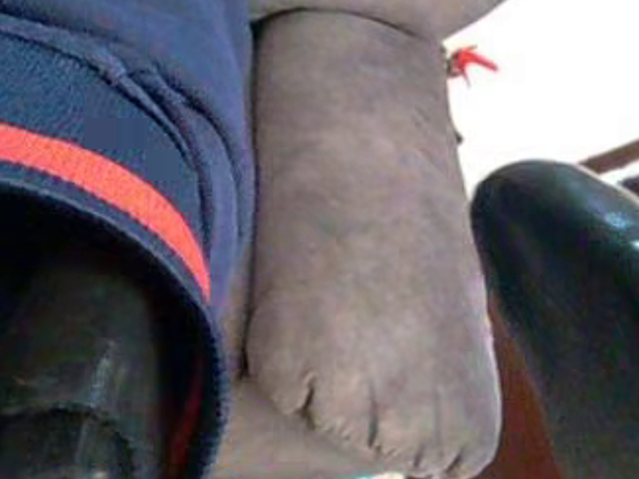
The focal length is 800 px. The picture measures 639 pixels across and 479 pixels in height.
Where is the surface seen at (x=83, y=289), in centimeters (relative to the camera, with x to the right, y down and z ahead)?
(-2.1, 0.4, 6.7)

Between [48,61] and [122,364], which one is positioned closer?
[122,364]

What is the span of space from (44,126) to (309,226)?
66.1cm

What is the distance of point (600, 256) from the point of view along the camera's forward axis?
0.076m

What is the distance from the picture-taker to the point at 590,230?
0.080 metres

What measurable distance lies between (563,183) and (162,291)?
45 mm

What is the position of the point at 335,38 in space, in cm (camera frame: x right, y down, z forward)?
(1.6, -23.2, 92.3)

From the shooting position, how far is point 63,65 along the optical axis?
91 mm

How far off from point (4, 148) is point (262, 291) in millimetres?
637

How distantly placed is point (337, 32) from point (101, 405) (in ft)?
2.983

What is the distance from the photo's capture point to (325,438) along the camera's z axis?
704 mm

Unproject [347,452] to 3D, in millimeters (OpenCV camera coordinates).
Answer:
(23, 190, 721)

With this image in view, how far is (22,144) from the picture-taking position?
74 mm

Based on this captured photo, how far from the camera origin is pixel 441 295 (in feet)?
2.541

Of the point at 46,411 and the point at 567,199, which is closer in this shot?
the point at 46,411

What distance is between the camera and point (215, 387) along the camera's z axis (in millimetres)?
81

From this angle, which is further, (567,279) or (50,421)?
(567,279)

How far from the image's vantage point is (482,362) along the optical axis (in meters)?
0.784

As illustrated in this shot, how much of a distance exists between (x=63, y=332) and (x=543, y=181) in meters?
0.055

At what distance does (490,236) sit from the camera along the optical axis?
101mm
